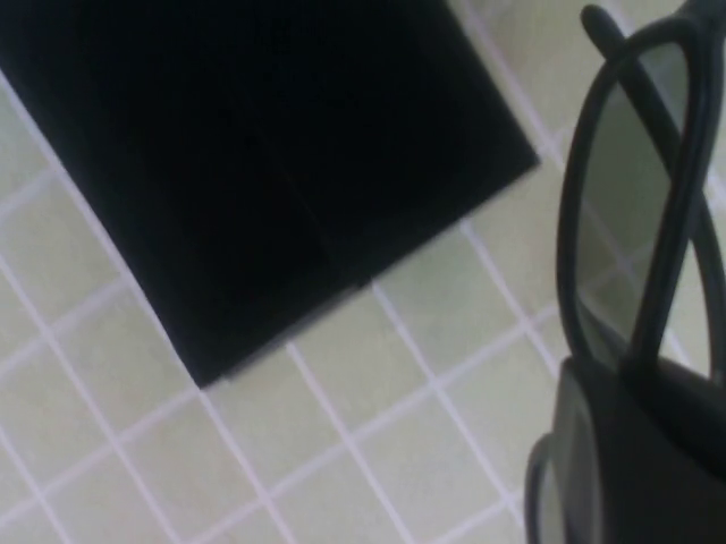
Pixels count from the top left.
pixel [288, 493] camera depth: 268 millimetres
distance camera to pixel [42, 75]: 254 millimetres
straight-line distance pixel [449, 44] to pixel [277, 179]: 77 millimetres
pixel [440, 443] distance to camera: 259 millimetres
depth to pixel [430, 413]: 259 millimetres
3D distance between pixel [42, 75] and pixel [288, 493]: 181 millimetres
